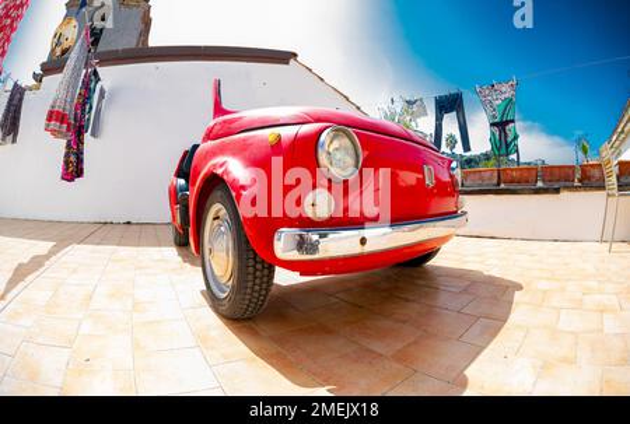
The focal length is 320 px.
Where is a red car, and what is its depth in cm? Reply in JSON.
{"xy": [307, 200], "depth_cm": 169.4}
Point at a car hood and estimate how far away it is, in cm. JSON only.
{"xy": [304, 116], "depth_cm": 180.2}
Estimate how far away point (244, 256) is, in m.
1.84
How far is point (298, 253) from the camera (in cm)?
163.2
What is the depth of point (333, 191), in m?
1.73
